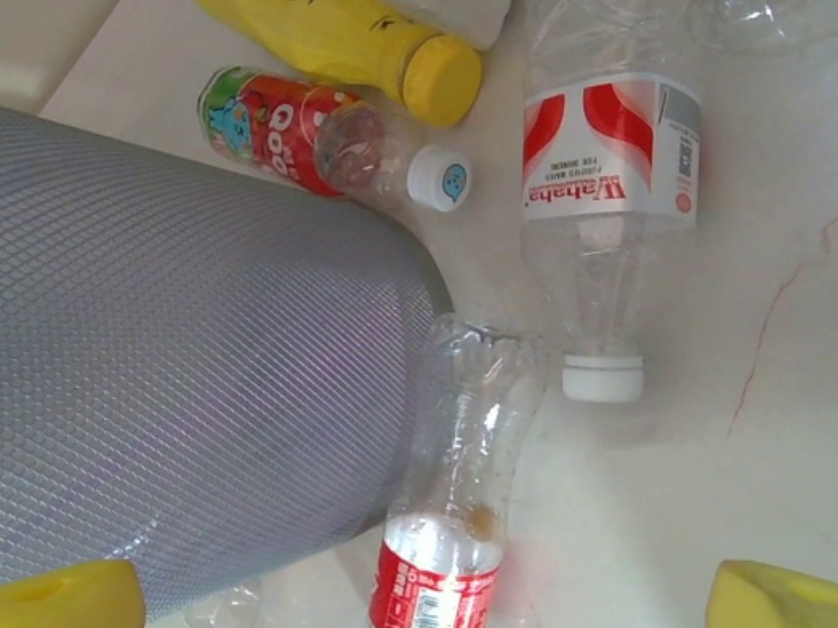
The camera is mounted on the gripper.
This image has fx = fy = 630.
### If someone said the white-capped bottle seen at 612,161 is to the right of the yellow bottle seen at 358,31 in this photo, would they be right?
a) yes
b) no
a)

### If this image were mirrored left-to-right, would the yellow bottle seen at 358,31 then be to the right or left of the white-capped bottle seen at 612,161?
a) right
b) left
a)

